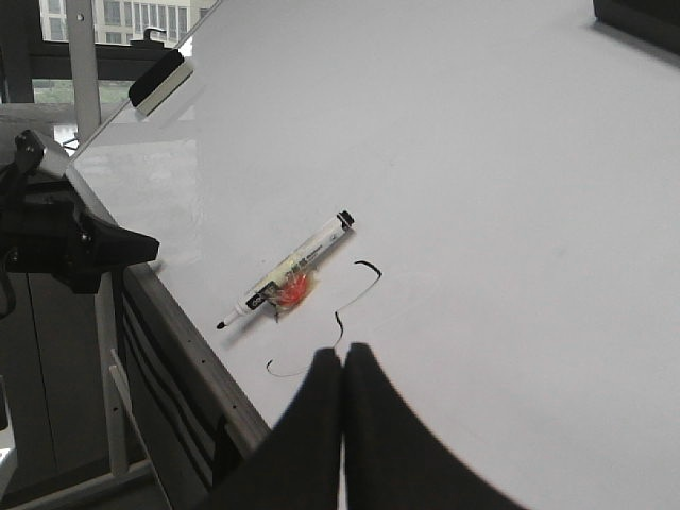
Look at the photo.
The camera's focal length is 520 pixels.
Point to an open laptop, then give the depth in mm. I'd need a view that shows the open laptop, and this one doesn't.
What distance is there between the spot at pixel [243, 207] and the board eraser at [163, 84]? Use a full sentence. The Euclidean distance from the spot at pixel [243, 207] to the board eraser at [163, 84] measures 378 millimeters.
